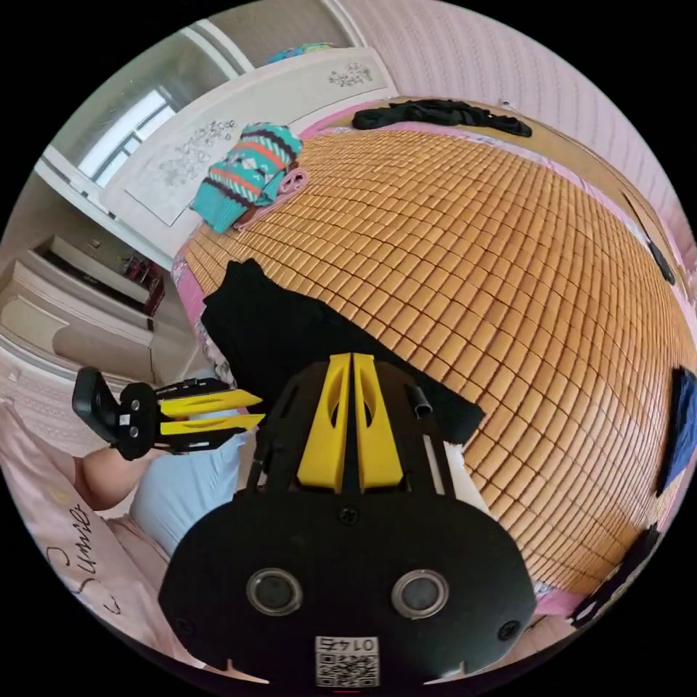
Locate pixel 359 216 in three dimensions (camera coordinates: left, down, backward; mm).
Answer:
(-14, -288, -366)

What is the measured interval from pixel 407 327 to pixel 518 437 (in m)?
0.207

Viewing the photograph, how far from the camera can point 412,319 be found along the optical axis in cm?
27.5

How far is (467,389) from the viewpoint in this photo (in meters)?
0.228

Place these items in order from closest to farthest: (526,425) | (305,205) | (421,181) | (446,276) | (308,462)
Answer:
(308,462)
(526,425)
(446,276)
(421,181)
(305,205)

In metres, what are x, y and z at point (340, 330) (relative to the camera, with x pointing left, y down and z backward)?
(0.018, -0.037, -0.296)

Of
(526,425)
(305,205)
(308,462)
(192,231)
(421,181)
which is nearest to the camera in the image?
(308,462)

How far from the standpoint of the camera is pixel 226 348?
37.3 centimetres

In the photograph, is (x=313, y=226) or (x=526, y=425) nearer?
(x=526, y=425)

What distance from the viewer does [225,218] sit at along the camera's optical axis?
1.385 feet

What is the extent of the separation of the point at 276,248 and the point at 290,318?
20.8 cm

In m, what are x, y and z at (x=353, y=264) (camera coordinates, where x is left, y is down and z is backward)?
(-0.003, -0.156, -0.329)

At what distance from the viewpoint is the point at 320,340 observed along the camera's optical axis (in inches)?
11.86

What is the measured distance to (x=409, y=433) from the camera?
72mm

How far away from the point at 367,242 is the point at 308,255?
11.7 cm

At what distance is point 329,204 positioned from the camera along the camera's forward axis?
0.406 m

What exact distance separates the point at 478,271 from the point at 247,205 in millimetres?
579

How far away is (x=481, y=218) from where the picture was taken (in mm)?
283

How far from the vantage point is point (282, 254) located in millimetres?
398

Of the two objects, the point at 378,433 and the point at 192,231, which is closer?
the point at 378,433

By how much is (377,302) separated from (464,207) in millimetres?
280

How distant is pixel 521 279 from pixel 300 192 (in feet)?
1.947

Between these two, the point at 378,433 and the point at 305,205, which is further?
the point at 305,205
